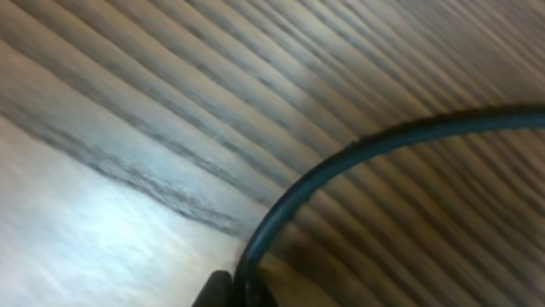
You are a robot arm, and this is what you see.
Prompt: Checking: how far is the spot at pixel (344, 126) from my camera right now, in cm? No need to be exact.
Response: Roughly 10 cm

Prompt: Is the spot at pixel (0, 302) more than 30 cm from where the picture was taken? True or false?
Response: False

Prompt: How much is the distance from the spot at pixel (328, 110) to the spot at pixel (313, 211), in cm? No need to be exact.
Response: Roughly 2 cm

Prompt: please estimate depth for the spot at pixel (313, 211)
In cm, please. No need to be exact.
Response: Roughly 10 cm

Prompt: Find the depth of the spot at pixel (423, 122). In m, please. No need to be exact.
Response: Roughly 0.09 m

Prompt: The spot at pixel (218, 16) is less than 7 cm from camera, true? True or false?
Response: False

